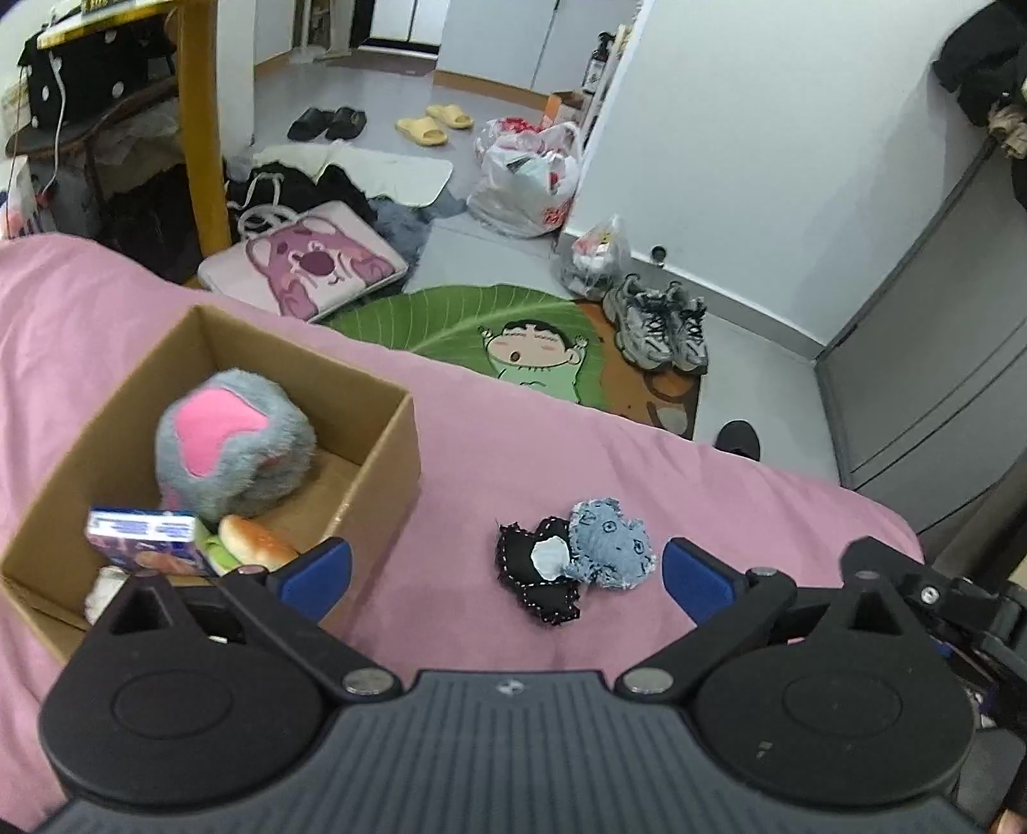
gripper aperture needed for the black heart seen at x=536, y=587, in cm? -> Approx. 4.0 cm
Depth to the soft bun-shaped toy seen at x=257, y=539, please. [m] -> Approx. 0.210 m
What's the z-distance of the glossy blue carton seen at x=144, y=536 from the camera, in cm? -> Approx. 18.6 cm
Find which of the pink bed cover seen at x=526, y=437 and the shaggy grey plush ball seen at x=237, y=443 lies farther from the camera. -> The pink bed cover
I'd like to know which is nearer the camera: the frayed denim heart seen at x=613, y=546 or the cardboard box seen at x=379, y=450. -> The cardboard box
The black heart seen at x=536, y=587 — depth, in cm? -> Approx. 27.5 cm
